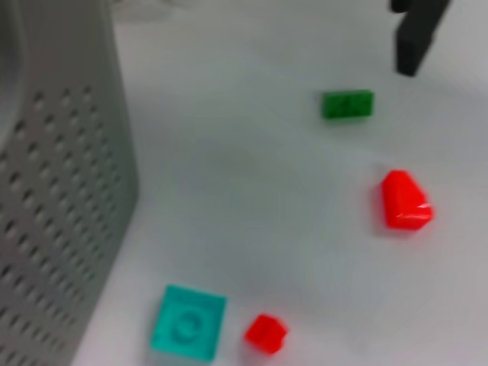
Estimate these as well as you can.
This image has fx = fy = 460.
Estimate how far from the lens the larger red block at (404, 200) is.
26.5 centimetres
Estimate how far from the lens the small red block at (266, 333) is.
22.8 centimetres
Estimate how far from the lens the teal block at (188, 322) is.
23.3 centimetres
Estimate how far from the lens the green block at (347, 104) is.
30.2 centimetres
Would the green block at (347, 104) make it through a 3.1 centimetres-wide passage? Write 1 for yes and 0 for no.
1
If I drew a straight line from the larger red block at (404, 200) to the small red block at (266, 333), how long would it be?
11.0 centimetres
